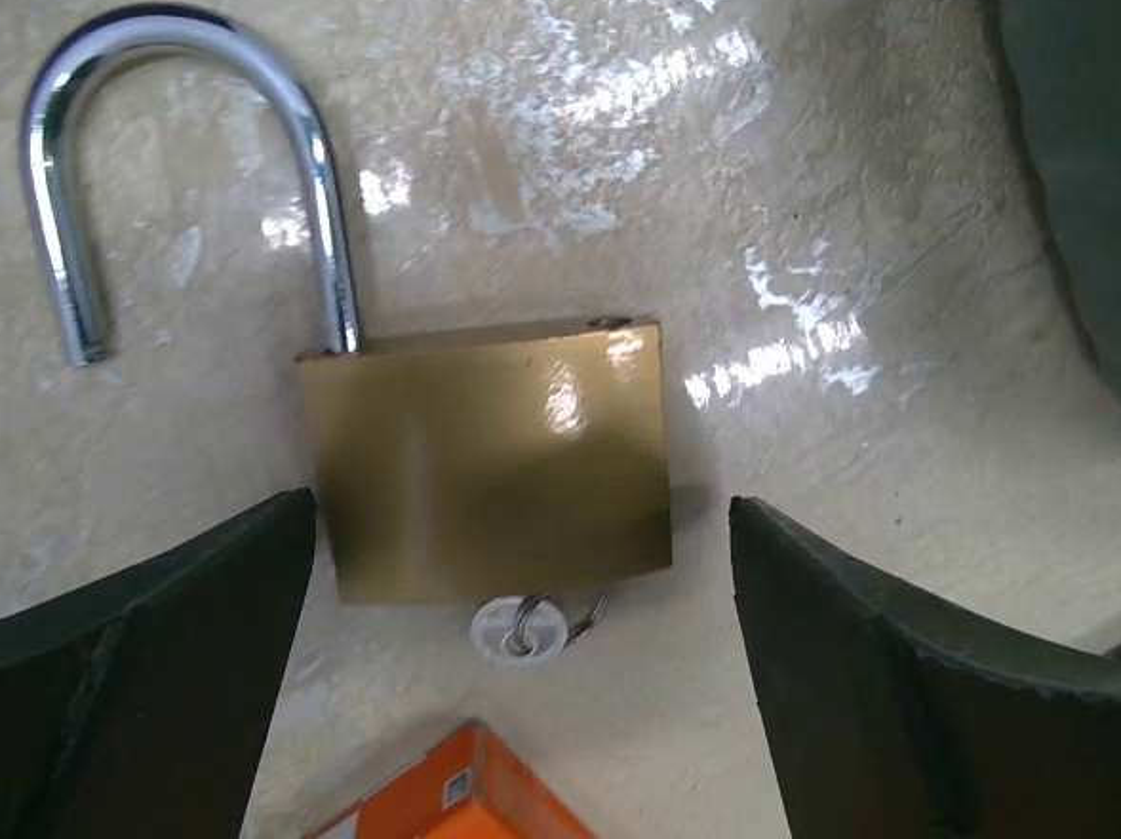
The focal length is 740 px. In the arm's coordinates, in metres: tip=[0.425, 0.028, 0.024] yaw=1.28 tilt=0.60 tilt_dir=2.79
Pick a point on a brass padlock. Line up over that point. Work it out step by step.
Brass padlock: pixel (491, 459)
Going straight down, the gripper lands at: (519, 510)
Gap right in the picture ~ -0.005 m
Gap up in the picture ~ 0.013 m
Picture right, in the arm's axes = (cos(yaw), sin(yaw)) = (cos(1.28), sin(1.28)) = (0.287, 0.958)
Picture up, in the arm's axes = (-sin(yaw), cos(yaw)) = (-0.958, 0.287)
Move = gap right * picture right + gap up * picture up = -0.005 * (0.287, 0.958) + 0.013 * (-0.958, 0.287) = (-0.014, -0.001) m
Goal = tip + move = (0.425, 0.028) + (-0.014, -0.001) = (0.411, 0.027) m
Distance to move = sqrt((-0.014)**2 + (-0.001)**2) = 0.014 m
Lined up before the move (within 0.02 m)? 0.014 < 0.02, so yes
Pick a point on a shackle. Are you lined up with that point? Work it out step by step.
Shackle: pixel (136, 31)
Going straight down, the gripper lands at: (519, 510)
Gap right in the picture ~ -0.063 m
Gap up in the picture ~ 0.088 m
Picture right, in the arm's axes = (cos(yaw), sin(yaw)) = (cos(1.28), sin(1.28)) = (0.287, 0.958)
Picture up, in the arm's axes = (-sin(yaw), cos(yaw)) = (-0.958, 0.287)
Move = gap right * picture right + gap up * picture up = -0.063 * (0.287, 0.958) + 0.088 * (-0.958, 0.287) = (-0.102, -0.035) m
Goal = tip + move = (0.425, 0.028) + (-0.102, -0.035) = (0.323, -0.007) m
Distance to move = sqrt((-0.102)**2 + (-0.035)**2) = 0.108 m
Lined up (within 0.02 m)? 0.108 >= 0.02, so no
